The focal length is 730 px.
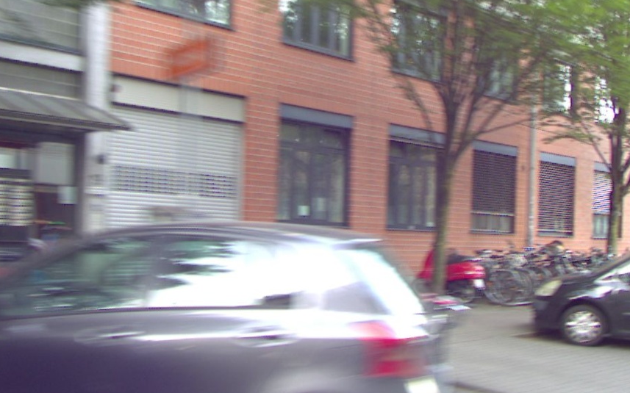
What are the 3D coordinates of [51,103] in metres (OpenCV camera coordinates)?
(-4.20, -1.43, 11.32)

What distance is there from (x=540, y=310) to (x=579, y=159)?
14980 mm

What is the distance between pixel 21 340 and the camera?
13.1 ft

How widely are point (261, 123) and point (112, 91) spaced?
3.43 metres

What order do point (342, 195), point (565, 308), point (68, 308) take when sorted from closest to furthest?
1. point (68, 308)
2. point (565, 308)
3. point (342, 195)

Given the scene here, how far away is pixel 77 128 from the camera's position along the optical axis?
40.8 feet

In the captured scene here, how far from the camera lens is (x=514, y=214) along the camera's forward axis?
22457mm

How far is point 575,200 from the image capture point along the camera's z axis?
24954mm

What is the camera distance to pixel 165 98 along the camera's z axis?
44.9ft

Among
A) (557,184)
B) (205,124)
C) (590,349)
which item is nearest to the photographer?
(590,349)

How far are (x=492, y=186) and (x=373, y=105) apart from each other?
5.55 meters

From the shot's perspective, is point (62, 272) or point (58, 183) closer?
point (62, 272)

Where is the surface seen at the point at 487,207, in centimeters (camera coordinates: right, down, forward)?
(480, 33, 2128)

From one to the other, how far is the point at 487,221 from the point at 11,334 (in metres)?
18.5

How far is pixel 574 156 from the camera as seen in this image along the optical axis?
24.7m

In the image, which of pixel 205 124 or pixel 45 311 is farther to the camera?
pixel 205 124

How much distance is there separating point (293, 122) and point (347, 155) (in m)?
1.80

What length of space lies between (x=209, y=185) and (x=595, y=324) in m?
7.33

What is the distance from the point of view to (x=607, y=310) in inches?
421

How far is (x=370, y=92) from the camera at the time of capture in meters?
17.7

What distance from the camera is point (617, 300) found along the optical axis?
10.6 meters

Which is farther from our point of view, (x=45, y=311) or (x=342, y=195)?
(x=342, y=195)

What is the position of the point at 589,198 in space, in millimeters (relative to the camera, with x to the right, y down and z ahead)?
(9031, 114, 25413)
